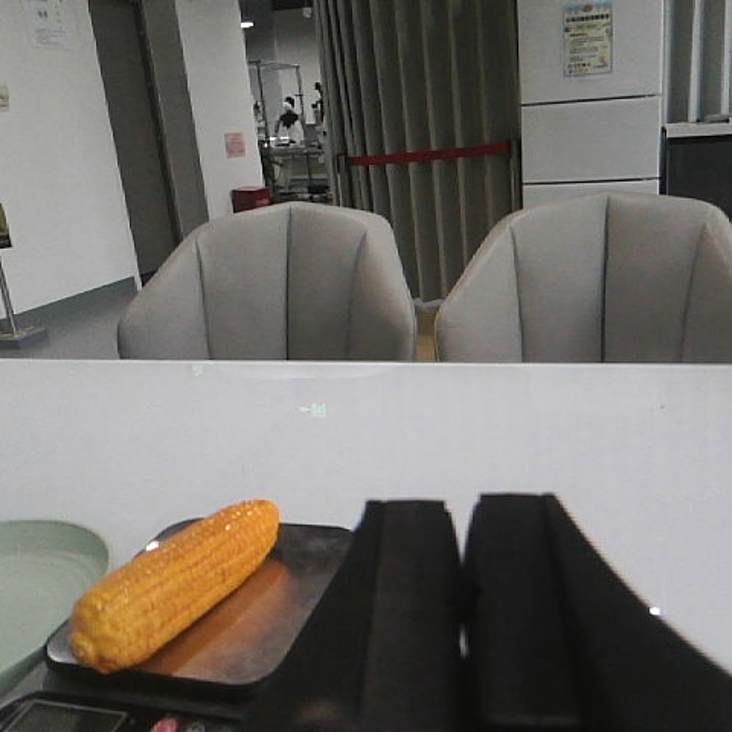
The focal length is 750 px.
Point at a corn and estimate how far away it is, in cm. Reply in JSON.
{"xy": [151, 598], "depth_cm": 37.5}
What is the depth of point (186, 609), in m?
0.39
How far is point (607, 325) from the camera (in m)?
1.17
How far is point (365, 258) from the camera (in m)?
1.21
